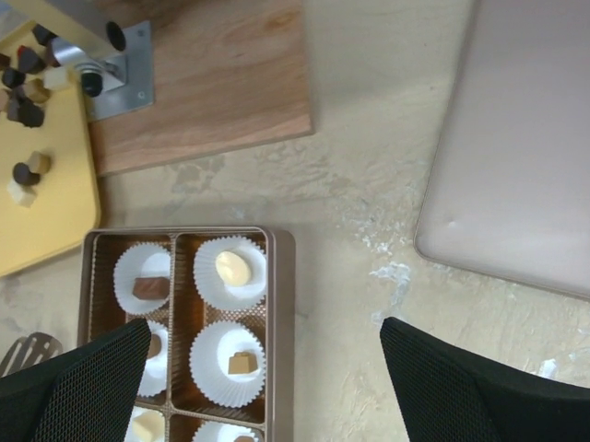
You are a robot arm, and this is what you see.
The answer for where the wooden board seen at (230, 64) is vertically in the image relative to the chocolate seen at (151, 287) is up.
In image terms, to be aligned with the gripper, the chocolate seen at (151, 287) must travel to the right.
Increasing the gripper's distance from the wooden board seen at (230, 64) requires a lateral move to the right.
